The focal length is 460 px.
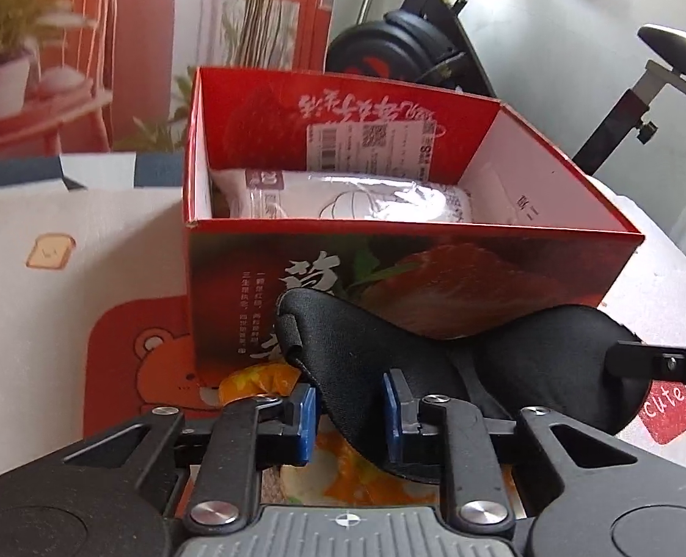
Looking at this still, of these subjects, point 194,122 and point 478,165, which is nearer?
point 194,122

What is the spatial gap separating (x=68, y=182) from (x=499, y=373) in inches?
17.11

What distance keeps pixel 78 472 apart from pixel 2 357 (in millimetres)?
264

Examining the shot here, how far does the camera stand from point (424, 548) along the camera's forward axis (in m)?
0.053

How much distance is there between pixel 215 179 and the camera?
1.219ft

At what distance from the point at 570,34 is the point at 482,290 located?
3.757ft

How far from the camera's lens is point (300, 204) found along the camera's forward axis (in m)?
0.352

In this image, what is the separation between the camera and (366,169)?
0.445 metres

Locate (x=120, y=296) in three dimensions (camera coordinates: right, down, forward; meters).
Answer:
(-0.166, 0.014, 0.313)

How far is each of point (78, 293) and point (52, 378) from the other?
0.079 meters

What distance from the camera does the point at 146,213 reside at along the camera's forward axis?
1.273ft

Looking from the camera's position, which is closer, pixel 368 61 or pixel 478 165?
pixel 478 165

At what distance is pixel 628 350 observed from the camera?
0.649 ft

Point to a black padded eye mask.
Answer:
[358,341]

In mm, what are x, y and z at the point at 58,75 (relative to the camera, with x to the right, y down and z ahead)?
(-449, -316, 566)

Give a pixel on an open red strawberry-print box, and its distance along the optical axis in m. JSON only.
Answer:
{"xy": [407, 228], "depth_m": 0.217}

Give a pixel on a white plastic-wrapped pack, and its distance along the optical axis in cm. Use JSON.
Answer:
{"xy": [358, 204], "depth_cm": 37.4}

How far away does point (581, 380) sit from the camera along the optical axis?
205mm

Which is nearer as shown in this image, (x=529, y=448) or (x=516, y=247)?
(x=529, y=448)

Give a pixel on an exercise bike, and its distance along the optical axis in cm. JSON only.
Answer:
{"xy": [435, 21], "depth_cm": 101.0}

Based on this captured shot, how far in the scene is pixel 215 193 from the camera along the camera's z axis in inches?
14.38
